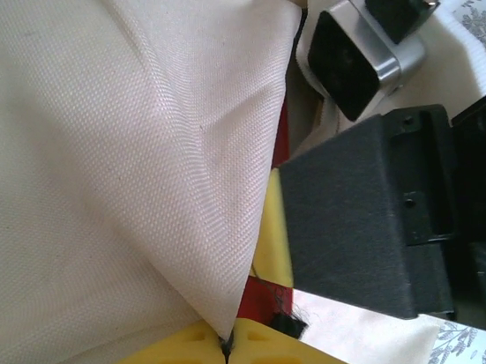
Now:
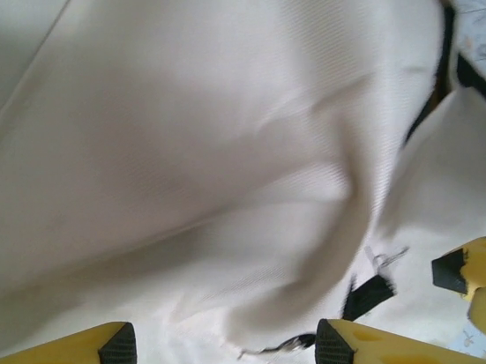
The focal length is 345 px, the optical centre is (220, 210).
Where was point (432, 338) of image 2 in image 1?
[422, 327]
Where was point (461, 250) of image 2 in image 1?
moved
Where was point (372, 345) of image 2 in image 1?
on the gripper
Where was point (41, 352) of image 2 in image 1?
on the gripper
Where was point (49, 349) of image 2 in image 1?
on the gripper
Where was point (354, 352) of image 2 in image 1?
on the gripper
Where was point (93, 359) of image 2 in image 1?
on the gripper
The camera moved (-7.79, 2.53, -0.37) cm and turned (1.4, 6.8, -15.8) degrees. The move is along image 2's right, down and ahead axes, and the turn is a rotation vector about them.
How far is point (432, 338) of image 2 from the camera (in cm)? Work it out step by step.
In image 1: (422, 327)
Lens distortion: small
Without the rotation = (422, 327) rotated by (-1.4, -6.8, 15.8) degrees = (335, 373)
Shift in x = 335 - 432 = -97 px
Pixels from centre = 335 - 220 = 115 px
Depth = (focal length * move right - pixels from centre * move ahead) / shift = (345 * (-7.79) - 115 * (-0.37)) / (-97) = (-2687.55 - (-42.55)) / (-97) = -2645 / (-97) = 27.3 cm
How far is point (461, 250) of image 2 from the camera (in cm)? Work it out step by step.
In image 1: it moved, so can't triangulate
Depth by eye ~ 17.3 cm
